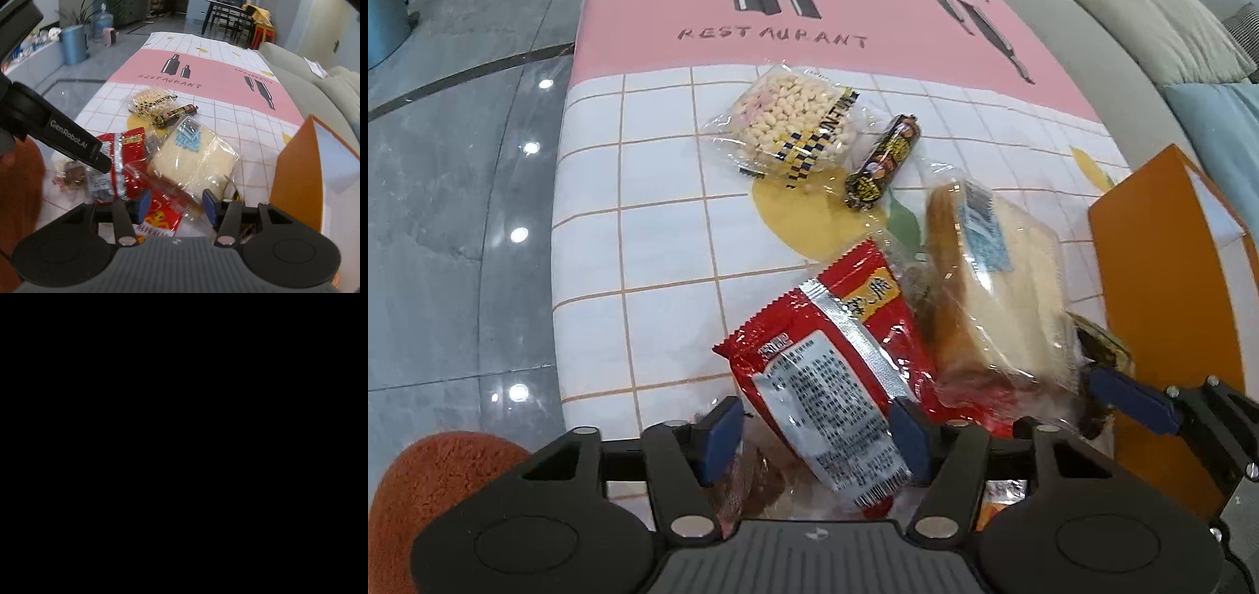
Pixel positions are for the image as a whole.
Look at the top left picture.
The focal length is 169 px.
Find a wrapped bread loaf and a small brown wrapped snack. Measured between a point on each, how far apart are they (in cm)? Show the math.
Wrapped bread loaf: pixel (196, 155), depth ≈ 22.1 cm
Small brown wrapped snack: pixel (73, 173), depth ≈ 18.9 cm
Gap across the image ≈ 16.2 cm
Depth gap = 22.1 - 18.9 = 3.2 cm
Distance = √(gap across the image² + depth gap²) = √(16.2² + 3.2²) = 16.5 cm
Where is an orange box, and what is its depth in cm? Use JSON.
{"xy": [295, 178], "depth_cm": 18.3}
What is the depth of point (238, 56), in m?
0.664
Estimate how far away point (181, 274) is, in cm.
4.0
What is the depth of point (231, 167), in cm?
22.8
